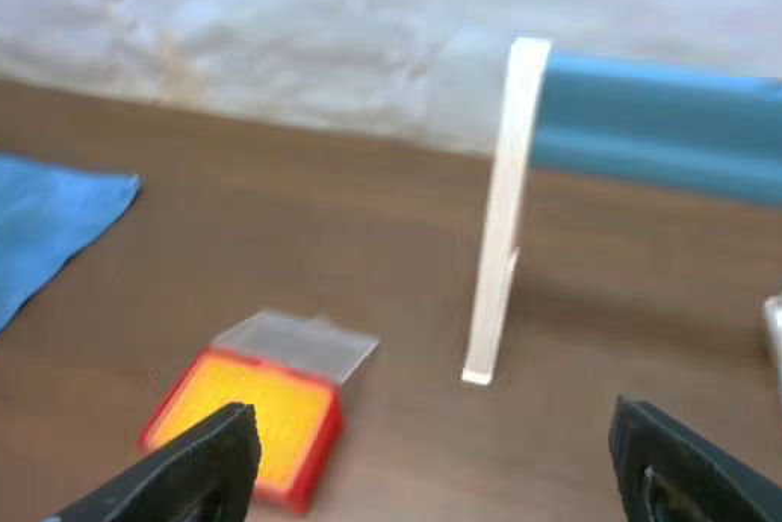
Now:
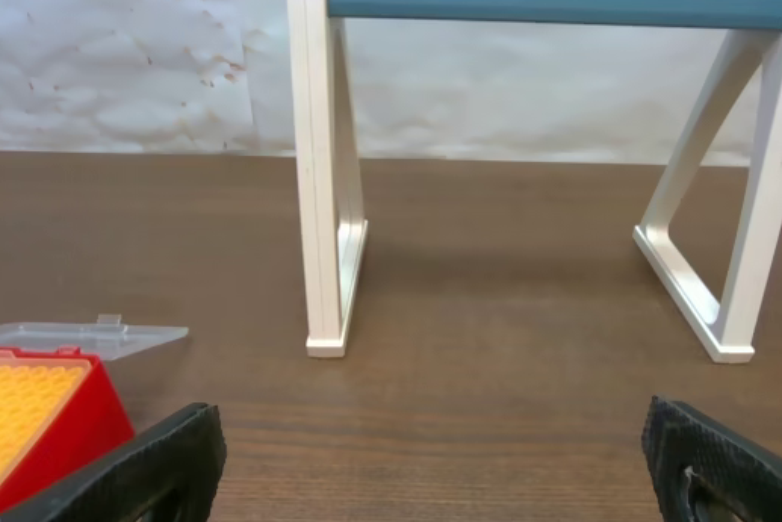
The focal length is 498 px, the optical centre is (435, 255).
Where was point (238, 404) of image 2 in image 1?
[412, 414]
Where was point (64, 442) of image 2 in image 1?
[318, 443]
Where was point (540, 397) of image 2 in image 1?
hidden
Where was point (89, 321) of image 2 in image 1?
[308, 315]
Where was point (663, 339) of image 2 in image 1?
[759, 431]
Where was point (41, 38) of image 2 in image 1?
[263, 31]
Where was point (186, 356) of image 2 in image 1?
[376, 362]
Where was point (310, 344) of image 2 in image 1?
[466, 376]
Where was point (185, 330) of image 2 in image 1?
[377, 341]
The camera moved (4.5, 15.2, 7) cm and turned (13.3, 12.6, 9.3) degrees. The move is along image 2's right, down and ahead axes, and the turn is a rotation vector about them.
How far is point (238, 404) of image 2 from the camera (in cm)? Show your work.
Same point in image 1: (412, 414)
Lens distortion: small
Without the rotation = (412, 414) rotated by (-13.3, -12.6, -9.3) degrees = (331, 574)
Shift in y = 574 - 404 = 170 px
Pixels from centre = 574 - 255 = 319 px
Depth = (focal length * move down - pixels from centre * move ahead) / shift = (498 * 15.2 - 319 * 7) / 170 = (7569.6 - 2233) / 170 = 5336.6 / 170 = 31.4 cm
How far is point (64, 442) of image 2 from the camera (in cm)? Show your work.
Same point in image 1: (318, 443)
Lens distortion: small
Without the rotation = (318, 443) rotated by (-13.3, -12.6, -9.3) degrees = (219, 645)
Shift in y = 645 - 442 = 203 px
Pixels from centre = 645 - 255 = 390 px
Depth = (focal length * move down - pixels from centre * move ahead) / shift = (498 * 15.2 - 390 * 7) / 203 = (7569.6 - 2730) / 203 = 4839.6 / 203 = 23.8 cm
